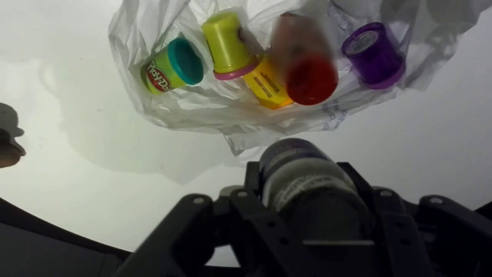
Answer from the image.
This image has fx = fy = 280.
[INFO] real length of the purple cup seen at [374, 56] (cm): 6.3
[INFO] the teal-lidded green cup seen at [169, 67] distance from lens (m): 0.286
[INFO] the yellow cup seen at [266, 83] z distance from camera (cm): 30.6
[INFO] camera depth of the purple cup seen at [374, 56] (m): 0.297
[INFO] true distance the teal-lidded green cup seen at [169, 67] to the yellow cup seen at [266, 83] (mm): 102
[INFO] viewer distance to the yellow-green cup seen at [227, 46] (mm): 274
